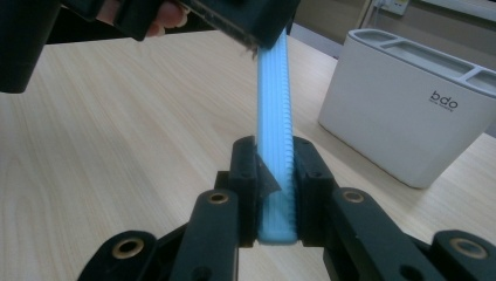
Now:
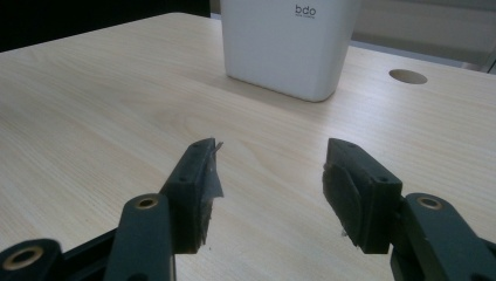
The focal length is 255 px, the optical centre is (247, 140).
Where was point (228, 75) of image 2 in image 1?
[320, 123]
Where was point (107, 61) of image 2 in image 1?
[202, 72]
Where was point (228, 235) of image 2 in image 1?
out of view
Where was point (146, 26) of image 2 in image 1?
hidden
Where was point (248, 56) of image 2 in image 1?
[352, 117]
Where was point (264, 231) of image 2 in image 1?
out of view
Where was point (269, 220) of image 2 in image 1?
out of view
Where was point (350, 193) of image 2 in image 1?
on the gripper
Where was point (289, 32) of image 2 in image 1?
[413, 113]
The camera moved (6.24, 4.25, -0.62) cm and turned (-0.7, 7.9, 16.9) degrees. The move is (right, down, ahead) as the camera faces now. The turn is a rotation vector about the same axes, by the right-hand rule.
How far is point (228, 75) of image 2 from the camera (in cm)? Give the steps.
Same point in image 1: (320, 123)
Lens distortion: small
With the camera's turn undone = (320, 123) rotated by (0.7, -7.9, -16.9) degrees = (275, 106)
Shift in x = 275 − 228 = 47 px
Pixels from centre = 275 − 247 = 28 px
Depth = (focal length × move right − pixels from centre × move ahead) ÷ shift = (255 × 6.24 − 28 × (-0.62)) ÷ 47 = (1591.2 − (-17.36)) ÷ 47 = 1608.56 ÷ 47 = 34.2 cm
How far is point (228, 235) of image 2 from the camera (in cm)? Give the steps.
Same point in image 1: out of view, so can't triangulate
Estimated depth ≈ 16.2 cm
